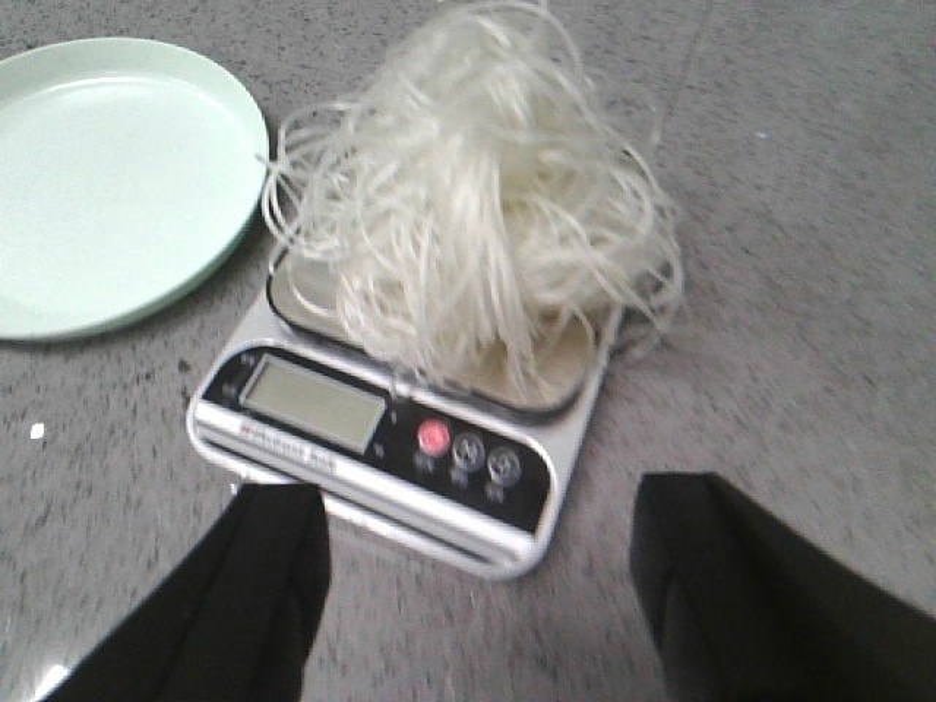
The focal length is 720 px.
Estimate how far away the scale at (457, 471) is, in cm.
29.3
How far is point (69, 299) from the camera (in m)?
0.32
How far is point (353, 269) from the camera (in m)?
0.28
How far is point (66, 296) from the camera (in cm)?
32.4
